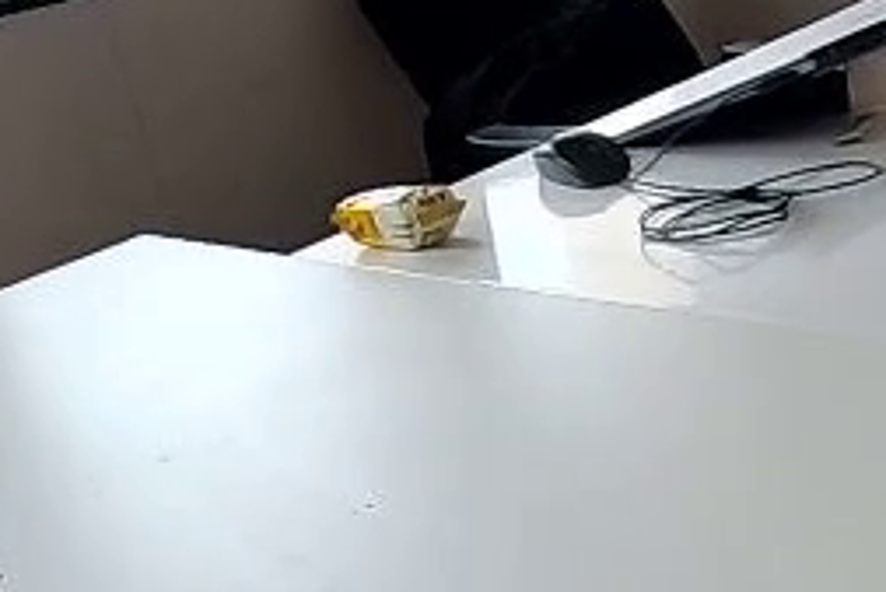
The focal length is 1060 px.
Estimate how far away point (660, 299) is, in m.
0.642
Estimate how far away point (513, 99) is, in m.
1.671
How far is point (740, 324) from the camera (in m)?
0.585
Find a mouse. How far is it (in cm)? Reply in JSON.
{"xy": [579, 159], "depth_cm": 88.5}
